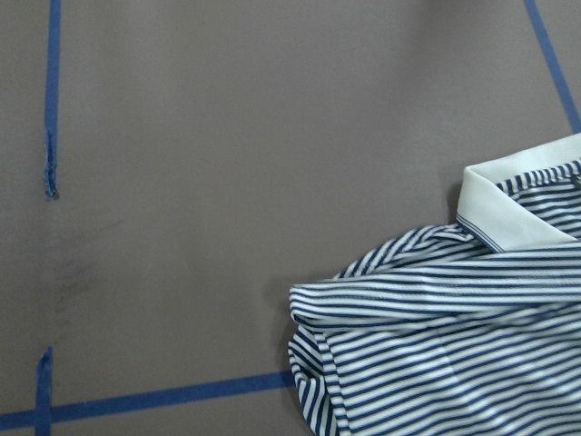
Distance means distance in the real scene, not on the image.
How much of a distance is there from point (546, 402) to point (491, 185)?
14.3 centimetres

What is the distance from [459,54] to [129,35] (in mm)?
270

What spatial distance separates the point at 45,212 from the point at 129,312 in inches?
3.80

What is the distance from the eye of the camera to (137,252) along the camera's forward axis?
29.1 centimetres

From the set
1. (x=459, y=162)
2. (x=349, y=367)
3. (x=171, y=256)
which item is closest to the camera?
(x=349, y=367)

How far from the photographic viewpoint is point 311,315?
266 mm

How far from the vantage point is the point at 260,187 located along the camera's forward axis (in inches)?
12.06

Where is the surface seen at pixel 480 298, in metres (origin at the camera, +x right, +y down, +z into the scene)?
(0.122, 0.050, 0.273)

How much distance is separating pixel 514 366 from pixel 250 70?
284 millimetres

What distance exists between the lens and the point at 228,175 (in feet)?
1.01

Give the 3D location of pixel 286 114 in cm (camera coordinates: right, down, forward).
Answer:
(-0.3, -8.1, 32.5)

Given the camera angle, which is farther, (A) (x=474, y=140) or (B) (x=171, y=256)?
(A) (x=474, y=140)

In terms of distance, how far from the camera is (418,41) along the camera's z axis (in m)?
0.35

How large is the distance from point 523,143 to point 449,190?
0.07 meters

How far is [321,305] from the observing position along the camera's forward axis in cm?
26.7

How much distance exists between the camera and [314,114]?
32.5 centimetres

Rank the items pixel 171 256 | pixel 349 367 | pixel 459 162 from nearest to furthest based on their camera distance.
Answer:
pixel 349 367 < pixel 171 256 < pixel 459 162

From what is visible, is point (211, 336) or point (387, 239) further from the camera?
point (387, 239)

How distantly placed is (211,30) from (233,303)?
22.4 centimetres

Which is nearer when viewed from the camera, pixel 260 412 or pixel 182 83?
pixel 260 412

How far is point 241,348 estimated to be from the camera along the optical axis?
0.897 feet

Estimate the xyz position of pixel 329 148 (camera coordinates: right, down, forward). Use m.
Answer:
(0.029, -0.054, 0.316)

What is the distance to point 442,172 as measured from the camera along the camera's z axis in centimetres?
31.2
